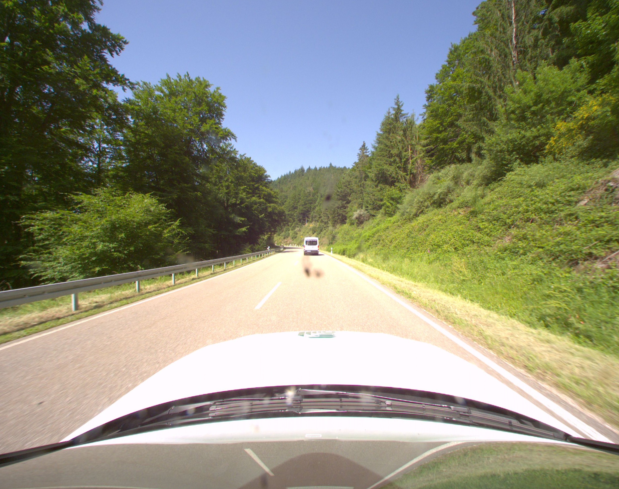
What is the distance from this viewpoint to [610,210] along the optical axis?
246 inches

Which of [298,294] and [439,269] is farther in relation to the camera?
[439,269]

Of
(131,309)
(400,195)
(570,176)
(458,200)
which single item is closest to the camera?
(131,309)

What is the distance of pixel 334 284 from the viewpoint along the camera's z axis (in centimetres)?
870

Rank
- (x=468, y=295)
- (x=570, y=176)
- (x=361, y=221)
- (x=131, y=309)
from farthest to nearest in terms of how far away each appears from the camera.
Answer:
(x=361, y=221), (x=570, y=176), (x=468, y=295), (x=131, y=309)

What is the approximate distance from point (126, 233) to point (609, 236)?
20187 millimetres

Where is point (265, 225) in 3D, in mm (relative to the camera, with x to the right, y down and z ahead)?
(-11715, -4942, 62721)

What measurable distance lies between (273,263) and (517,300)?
1575 cm

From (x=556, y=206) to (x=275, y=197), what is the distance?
7381cm

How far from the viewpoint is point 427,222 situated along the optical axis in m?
16.8

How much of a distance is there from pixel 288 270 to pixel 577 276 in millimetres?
11613

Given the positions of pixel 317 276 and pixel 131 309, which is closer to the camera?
pixel 131 309

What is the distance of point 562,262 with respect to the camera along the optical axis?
6187 millimetres

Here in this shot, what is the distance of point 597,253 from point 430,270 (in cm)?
553

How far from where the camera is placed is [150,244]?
1547 cm

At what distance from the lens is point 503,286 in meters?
6.79

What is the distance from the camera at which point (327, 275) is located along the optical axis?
36.8ft

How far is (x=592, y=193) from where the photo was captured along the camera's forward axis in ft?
24.7

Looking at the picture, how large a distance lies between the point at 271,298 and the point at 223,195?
51678 mm

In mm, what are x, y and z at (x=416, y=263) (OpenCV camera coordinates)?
(5945, 1042, 12809)

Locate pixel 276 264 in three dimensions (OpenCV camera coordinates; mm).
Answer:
(-2604, 1546, 18537)

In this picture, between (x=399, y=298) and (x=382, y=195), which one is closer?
(x=399, y=298)

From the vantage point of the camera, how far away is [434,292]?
7219 millimetres
